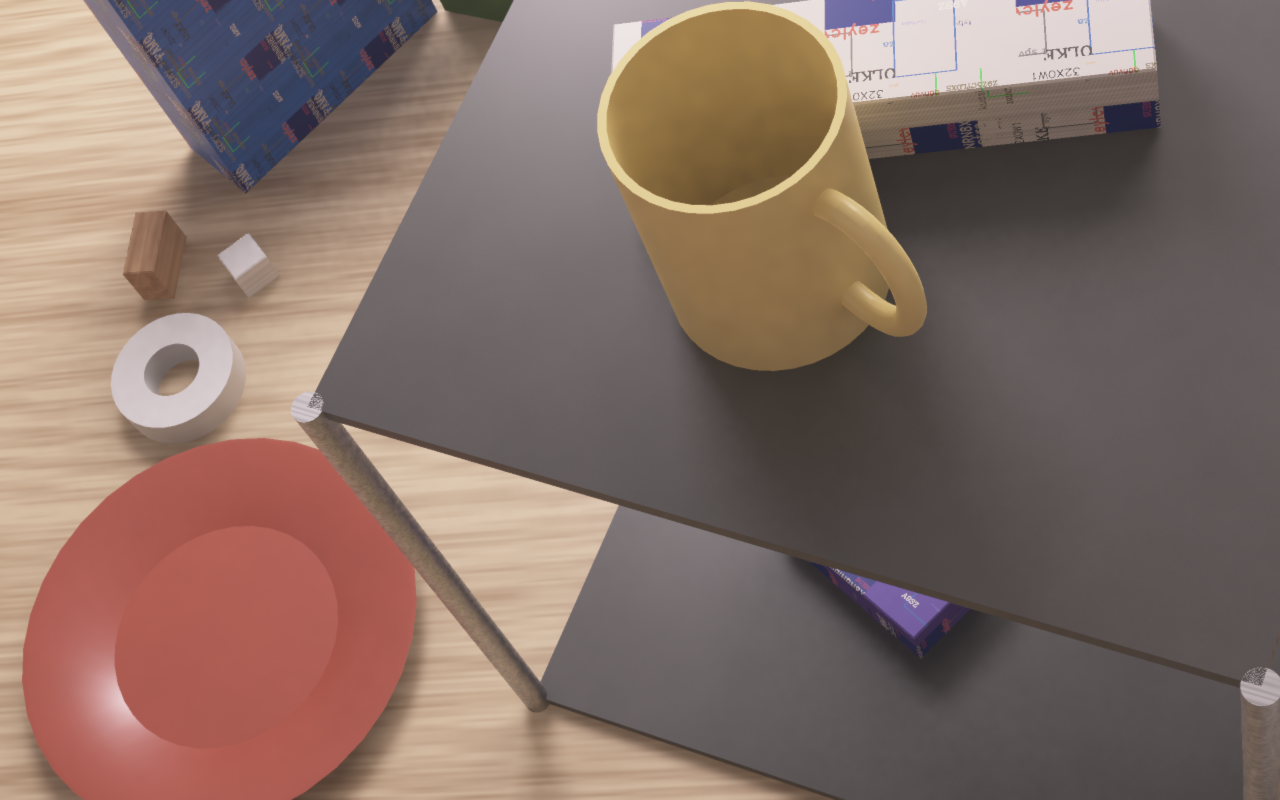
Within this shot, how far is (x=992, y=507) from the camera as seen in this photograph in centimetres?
75.7

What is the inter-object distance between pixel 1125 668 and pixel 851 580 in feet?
0.427

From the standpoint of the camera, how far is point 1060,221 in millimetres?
802

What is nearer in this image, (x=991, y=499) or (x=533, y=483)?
(x=991, y=499)

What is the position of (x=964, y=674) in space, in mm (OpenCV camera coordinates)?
(150, 127, 1054)

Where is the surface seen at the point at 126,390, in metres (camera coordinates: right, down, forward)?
(-0.276, -0.005, 1.228)

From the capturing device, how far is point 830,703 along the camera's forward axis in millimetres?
1063

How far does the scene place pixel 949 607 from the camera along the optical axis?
3.439 feet

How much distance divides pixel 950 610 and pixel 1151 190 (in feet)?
1.006

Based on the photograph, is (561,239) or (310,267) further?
(310,267)

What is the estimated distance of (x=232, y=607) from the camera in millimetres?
1167

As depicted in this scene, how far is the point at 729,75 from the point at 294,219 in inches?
21.56

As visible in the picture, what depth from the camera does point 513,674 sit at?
3.481 ft

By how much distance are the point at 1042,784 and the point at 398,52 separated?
22.57 inches

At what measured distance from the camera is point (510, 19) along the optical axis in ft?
2.965

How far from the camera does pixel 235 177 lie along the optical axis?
128.1 centimetres
